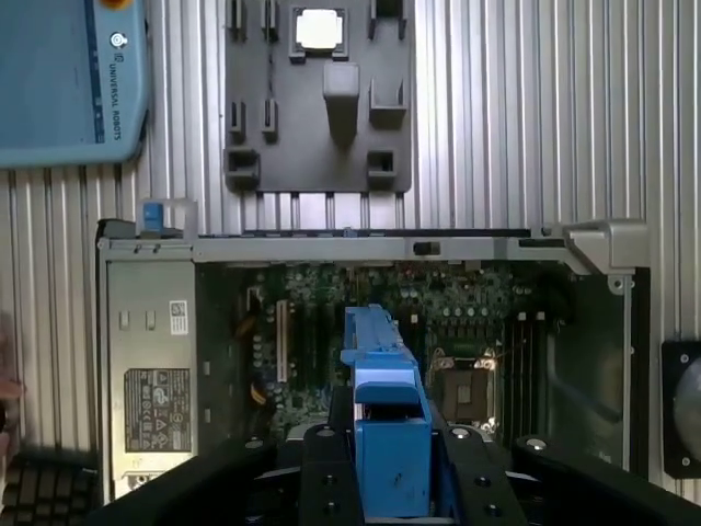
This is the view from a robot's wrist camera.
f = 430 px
**Kindly provide the distance between the spot at (356, 293) and the disk near (387, 422).**
roughly 359 mm

**How far is the spot at (654, 95) away from the spot at (297, 60)?**
About 406 mm apart.

**Check whether the spot at (297, 60) lies at a greater depth than the disk near (387, 422). (Y/N)**
Y.

